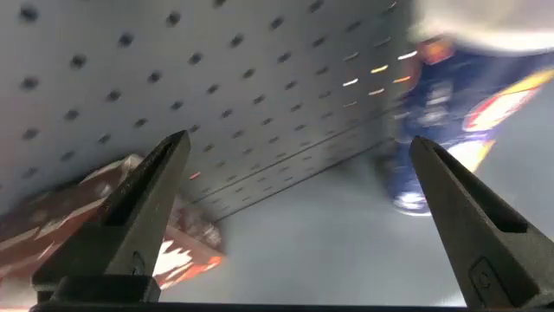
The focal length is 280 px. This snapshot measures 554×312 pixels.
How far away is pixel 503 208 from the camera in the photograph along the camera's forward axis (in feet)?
0.278

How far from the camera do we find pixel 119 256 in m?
0.072

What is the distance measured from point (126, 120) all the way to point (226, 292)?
0.186 meters

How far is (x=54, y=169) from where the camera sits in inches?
7.04

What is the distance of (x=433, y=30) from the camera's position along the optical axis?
0.137 meters

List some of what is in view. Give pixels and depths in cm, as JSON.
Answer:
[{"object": "blurred back can", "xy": [458, 103], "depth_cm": 15.4}]

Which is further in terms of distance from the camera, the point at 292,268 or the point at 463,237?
the point at 292,268

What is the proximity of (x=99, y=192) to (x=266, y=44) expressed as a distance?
132 millimetres

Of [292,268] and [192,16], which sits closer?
[192,16]

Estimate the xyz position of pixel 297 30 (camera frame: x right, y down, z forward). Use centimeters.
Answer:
(1.2, -7.5, 16.6)

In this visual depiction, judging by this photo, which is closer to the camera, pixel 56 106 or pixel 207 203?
pixel 56 106

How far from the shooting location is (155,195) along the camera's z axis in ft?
0.306

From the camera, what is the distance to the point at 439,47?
14.3cm

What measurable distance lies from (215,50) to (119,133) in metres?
0.079

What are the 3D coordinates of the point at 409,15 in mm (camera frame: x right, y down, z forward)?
(88, -96, 188)

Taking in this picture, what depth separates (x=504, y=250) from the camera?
0.073 metres

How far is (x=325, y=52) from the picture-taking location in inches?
7.33

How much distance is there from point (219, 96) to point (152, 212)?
0.352 ft
